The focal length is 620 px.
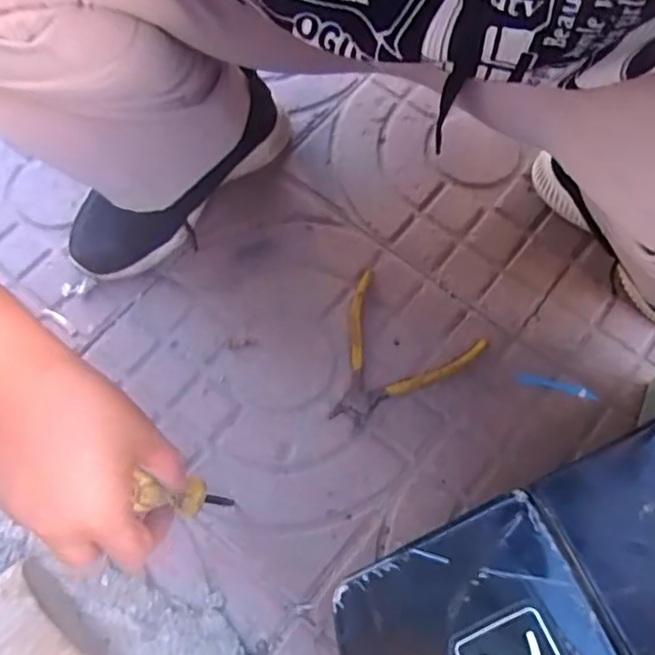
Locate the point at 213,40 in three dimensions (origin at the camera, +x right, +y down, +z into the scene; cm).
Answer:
(-6.8, -17.5, 40.0)

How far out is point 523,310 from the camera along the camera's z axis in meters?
0.56

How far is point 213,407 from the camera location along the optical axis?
555 millimetres

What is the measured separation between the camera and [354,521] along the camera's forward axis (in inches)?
19.82

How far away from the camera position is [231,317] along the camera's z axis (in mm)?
584

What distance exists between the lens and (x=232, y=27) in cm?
39.3

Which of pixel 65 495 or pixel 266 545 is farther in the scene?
pixel 266 545

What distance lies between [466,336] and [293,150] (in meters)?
0.27

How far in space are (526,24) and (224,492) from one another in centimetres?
42.2

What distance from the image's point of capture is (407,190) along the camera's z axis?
62.4 centimetres

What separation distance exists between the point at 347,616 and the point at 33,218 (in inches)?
20.11

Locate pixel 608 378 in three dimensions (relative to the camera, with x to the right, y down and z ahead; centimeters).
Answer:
(25.0, 4.6, 52.9)

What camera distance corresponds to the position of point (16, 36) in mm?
312

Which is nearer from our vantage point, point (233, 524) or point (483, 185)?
point (233, 524)

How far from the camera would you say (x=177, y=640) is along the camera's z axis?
45.8cm

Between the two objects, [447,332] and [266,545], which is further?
[447,332]

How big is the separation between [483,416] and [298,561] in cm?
19.6

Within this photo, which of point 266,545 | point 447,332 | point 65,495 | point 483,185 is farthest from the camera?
point 483,185

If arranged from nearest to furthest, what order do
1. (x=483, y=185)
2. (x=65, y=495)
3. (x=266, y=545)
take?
(x=65, y=495) < (x=266, y=545) < (x=483, y=185)

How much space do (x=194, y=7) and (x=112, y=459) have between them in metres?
0.25

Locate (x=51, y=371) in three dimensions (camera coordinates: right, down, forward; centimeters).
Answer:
(-13.3, 2.2, 31.5)

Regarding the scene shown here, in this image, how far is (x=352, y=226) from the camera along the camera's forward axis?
2.014ft

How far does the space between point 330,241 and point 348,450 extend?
0.677 feet
